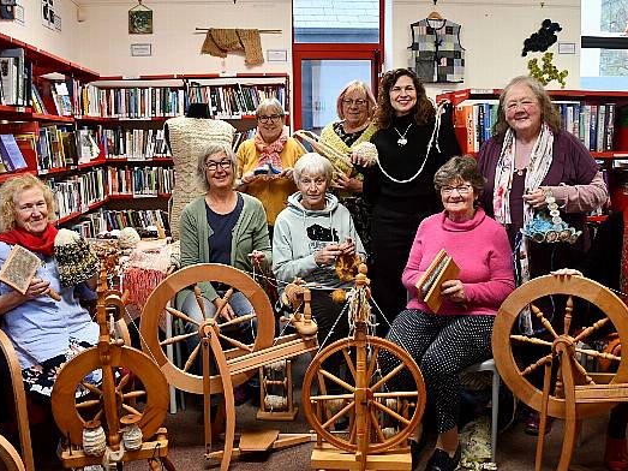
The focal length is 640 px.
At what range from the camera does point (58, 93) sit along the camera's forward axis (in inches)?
188

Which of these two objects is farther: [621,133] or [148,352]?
[621,133]

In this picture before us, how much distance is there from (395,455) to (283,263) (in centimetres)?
105

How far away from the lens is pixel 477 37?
19.4 ft

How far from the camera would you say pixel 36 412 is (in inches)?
106

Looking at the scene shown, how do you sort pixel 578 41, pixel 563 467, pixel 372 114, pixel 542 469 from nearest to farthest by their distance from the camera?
pixel 563 467 < pixel 542 469 < pixel 372 114 < pixel 578 41

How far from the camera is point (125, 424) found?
2.02 m

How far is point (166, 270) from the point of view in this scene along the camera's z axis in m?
3.16

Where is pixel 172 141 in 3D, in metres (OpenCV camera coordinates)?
(-0.79, -0.53, 3.64)

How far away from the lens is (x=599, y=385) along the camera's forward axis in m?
2.15

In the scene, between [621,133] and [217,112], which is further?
[217,112]

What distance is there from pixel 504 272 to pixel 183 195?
74.1 inches

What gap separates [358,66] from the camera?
6328mm

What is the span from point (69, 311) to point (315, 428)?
3.84ft

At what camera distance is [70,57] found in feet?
19.4

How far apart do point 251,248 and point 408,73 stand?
3.52 ft

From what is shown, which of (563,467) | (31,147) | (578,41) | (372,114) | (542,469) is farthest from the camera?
(578,41)

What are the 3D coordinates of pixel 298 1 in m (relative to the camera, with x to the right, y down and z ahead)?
(-0.15, -2.24, 6.20)

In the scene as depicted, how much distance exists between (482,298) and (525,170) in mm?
603

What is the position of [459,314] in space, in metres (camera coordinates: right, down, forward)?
(0.58, 0.31, 2.56)

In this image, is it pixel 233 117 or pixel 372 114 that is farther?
pixel 233 117

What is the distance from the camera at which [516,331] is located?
2.62 meters

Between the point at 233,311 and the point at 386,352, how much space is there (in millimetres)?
752
